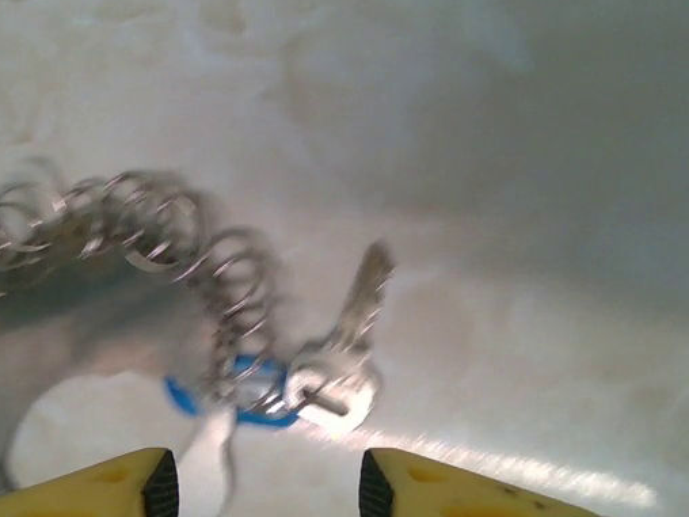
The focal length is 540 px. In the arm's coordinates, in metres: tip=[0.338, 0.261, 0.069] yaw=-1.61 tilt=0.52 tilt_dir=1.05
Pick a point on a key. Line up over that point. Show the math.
Key: pixel (334, 379)
Where the gripper would land: (367, 360)
Offset right in the image: about -0.010 m
Offset up in the image: about -0.007 m
Image right, in the arm's axes = (cos(yaw), sin(yaw)) = (cos(-1.61), sin(-1.61)) = (-0.039, -0.999)
Image up, in the arm's axes = (-sin(yaw), cos(yaw)) = (0.999, -0.039)
Move = offset right * image right + offset up * image up = -0.010 * (-0.039, -0.999) + (-0.007) * (0.999, -0.039) = (-0.007, 0.010) m
New position = tip + move = (0.338, 0.261) + (-0.007, 0.010) = (0.331, 0.271) m
Length of the move = sqrt((-0.007)^2 + 0.010^2) = 0.012 m
Already lined up (within 0.02 m)? 0.012 < 0.02, so yes
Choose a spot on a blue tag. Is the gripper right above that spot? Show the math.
Blue tag: pixel (182, 399)
Where the gripper would land: (367, 360)
Offset right in the image: about -0.061 m
Offset up in the image: about -0.024 m
Image right, in the arm's axes = (cos(yaw), sin(yaw)) = (cos(-1.61), sin(-1.61)) = (-0.039, -0.999)
Image up, in the arm's axes = (-sin(yaw), cos(yaw)) = (0.999, -0.039)
Move = offset right * image right + offset up * image up = -0.061 * (-0.039, -0.999) + (-0.024) * (0.999, -0.039) = (-0.022, 0.062) m
New position = tip + move = (0.338, 0.261) + (-0.022, 0.062) = (0.316, 0.323) m
Length of the move = sqrt((-0.022)^2 + 0.062^2) = 0.066 m
Lined up (within 0.02 m)? 0.066 >= 0.02, so no
